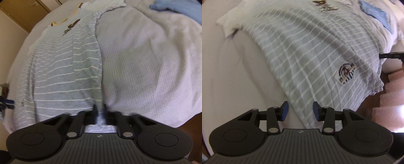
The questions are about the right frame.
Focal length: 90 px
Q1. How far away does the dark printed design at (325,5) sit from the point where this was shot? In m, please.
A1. 0.291m.

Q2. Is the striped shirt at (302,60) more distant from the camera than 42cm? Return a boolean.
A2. False

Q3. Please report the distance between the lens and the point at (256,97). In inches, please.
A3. 7.3in.

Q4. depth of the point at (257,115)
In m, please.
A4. 0.081m.

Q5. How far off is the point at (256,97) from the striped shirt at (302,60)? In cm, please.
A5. 12.9cm.

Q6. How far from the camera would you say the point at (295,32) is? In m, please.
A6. 0.215m.

